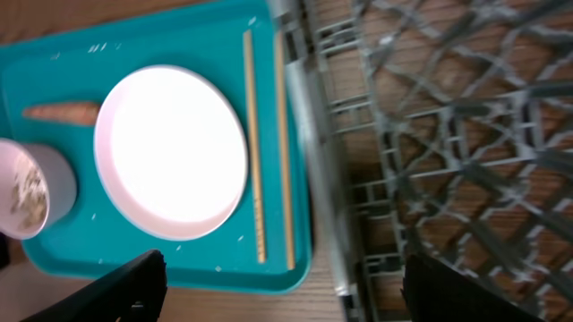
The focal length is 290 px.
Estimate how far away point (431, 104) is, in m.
0.248
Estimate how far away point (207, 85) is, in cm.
27.9
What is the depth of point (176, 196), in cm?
33.2
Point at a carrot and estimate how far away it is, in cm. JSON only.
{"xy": [74, 112], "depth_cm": 32.3}
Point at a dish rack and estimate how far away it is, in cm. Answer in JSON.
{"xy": [431, 84], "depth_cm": 24.7}
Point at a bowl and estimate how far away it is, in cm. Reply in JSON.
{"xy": [50, 192], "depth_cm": 32.8}
